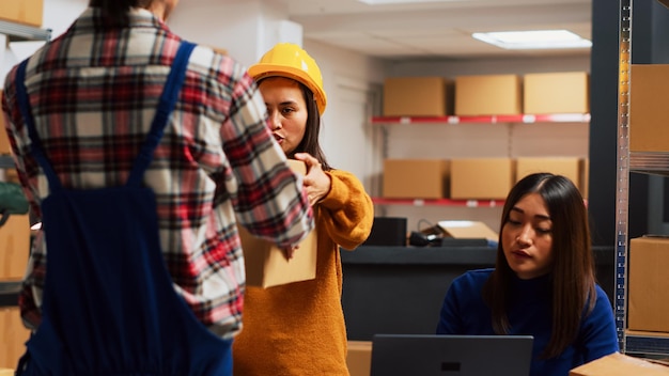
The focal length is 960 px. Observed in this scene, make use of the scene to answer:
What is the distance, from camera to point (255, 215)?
1.41 meters

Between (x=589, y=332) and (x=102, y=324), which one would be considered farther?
(x=589, y=332)

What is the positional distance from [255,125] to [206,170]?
10 centimetres

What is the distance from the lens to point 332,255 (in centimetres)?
191

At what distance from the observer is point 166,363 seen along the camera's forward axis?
4.42 feet

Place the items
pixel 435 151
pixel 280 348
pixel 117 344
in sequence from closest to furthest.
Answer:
pixel 117 344 < pixel 280 348 < pixel 435 151

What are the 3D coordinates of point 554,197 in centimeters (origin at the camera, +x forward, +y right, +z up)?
(229, 52, -2)

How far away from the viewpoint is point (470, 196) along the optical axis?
8141mm

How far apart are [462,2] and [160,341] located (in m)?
5.65

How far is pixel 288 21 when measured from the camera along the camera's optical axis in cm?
677

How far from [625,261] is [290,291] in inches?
47.1

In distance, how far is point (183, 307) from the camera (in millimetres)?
1313

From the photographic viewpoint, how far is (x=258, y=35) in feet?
21.4

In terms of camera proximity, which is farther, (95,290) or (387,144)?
(387,144)

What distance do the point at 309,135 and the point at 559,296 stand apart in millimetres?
699

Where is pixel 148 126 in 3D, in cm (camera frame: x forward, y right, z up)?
(130, -25, 8)

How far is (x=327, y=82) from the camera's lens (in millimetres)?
8172

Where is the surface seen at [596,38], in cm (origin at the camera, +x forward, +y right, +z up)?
(433, 118, 67)

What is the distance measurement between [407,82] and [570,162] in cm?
166

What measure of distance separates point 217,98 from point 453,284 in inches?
47.6

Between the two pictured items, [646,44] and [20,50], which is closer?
[646,44]

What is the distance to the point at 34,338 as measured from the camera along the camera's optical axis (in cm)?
138

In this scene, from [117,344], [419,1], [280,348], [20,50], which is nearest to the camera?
[117,344]
